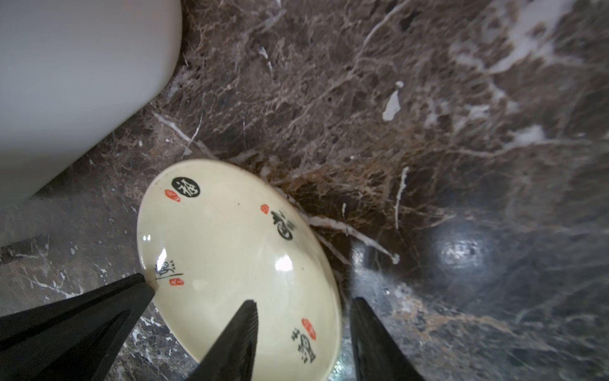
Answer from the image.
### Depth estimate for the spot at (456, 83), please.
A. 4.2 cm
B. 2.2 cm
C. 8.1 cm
C

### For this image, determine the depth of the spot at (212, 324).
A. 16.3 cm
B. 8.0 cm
A

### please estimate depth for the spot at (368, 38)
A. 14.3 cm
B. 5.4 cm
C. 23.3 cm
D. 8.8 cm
D

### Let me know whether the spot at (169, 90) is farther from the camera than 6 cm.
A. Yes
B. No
A

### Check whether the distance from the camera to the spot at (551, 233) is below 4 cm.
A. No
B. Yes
A

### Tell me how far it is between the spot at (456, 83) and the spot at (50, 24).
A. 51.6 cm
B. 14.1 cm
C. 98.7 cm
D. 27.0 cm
B

